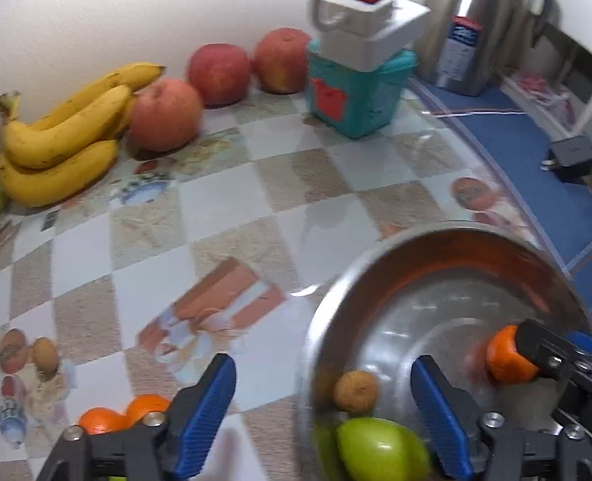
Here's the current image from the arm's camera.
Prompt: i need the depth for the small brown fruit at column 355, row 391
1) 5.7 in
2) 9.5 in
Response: 1)

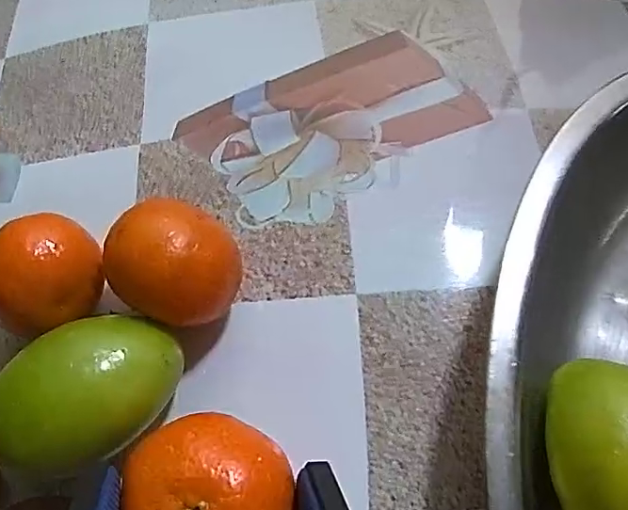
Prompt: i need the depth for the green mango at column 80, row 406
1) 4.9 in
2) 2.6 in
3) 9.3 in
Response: 1)

